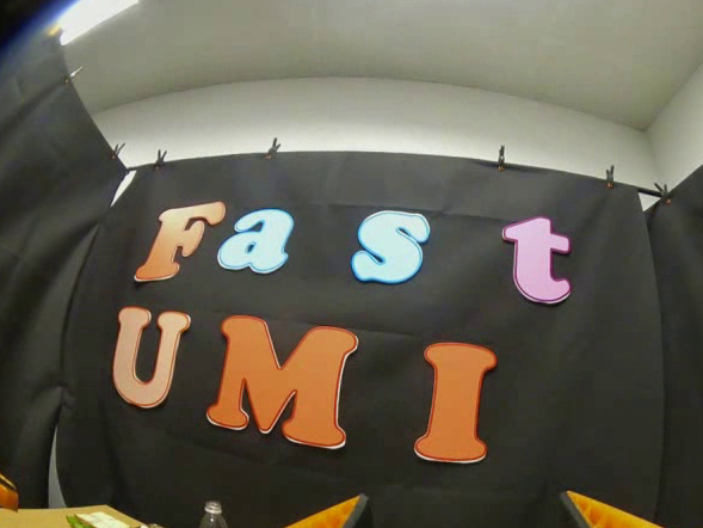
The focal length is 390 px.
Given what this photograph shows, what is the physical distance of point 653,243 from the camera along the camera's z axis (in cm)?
86.5

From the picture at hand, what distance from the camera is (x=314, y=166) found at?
1.213 meters

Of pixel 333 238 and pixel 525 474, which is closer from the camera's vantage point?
pixel 525 474

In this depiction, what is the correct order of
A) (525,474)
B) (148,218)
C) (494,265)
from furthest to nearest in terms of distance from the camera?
(148,218), (494,265), (525,474)

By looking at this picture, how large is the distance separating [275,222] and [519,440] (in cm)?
86.3

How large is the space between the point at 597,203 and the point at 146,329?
4.368ft

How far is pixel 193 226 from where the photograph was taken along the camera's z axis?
1107mm

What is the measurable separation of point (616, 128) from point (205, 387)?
288.0cm

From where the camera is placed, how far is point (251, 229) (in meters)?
1.052

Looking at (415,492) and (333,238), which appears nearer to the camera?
(415,492)

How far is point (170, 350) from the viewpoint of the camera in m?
0.867

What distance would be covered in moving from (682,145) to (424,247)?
1965 millimetres

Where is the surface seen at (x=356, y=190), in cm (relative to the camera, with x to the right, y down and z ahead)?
(0.5, -23.8, 108.5)

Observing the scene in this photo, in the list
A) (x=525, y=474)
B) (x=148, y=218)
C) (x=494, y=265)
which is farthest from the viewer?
(x=148, y=218)

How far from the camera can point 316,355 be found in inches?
31.80

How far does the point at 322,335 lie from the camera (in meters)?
0.829

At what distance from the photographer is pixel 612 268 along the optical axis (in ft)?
2.693

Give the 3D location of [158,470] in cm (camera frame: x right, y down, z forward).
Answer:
(-53.9, 52.4, 74.6)

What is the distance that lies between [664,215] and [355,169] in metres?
0.958

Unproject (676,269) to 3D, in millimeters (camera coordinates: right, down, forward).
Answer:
(822, -25, 732)

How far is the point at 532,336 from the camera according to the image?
75.9 centimetres

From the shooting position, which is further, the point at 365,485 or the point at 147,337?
the point at 147,337

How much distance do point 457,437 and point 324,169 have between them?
94.9cm
